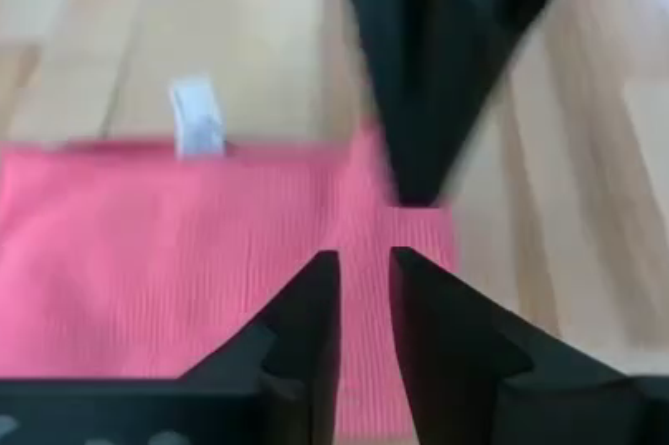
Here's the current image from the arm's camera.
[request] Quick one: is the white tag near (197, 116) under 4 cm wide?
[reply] Yes
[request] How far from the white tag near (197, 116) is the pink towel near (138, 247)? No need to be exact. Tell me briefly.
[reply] 6 cm or so.
